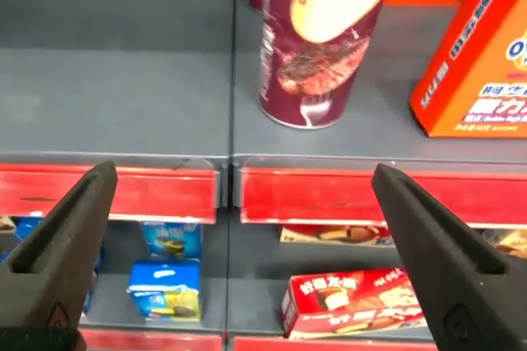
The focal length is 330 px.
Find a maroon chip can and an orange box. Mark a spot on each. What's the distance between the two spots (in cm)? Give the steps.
Maroon chip can: at (317, 30), depth ~ 19.1 cm
Orange box: at (482, 93), depth ~ 20.7 cm
Offset across the image ~ 11.4 cm
Depth offset = 20.7 - 19.1 = 1.6 cm
Total distance = sqrt(offset across the image**2 + depth offset**2) = sqrt(11.4**2 + 1.6**2) = 11.5 cm
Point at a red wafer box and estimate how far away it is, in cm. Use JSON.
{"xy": [348, 302], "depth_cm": 46.2}
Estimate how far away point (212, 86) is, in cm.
28.0
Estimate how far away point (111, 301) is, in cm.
57.8
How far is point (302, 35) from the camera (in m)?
0.197
